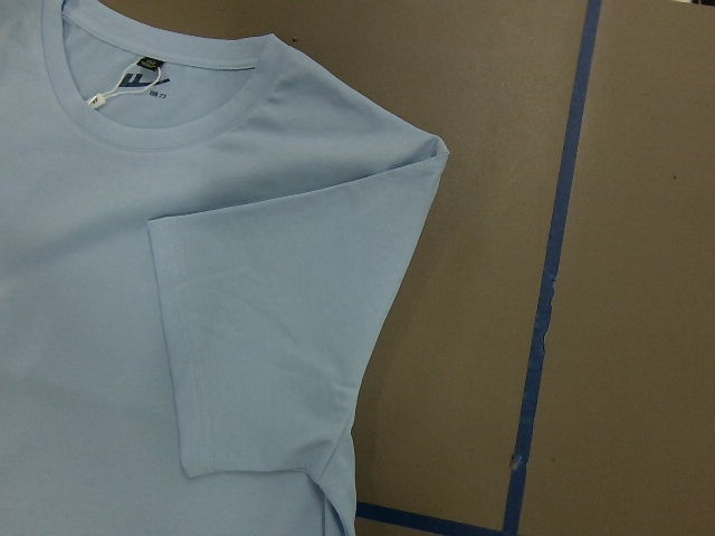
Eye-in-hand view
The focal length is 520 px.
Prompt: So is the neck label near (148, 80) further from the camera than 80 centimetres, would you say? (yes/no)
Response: no

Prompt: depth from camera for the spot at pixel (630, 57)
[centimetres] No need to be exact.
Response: 38 centimetres

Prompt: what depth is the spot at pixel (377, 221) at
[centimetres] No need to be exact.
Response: 36 centimetres

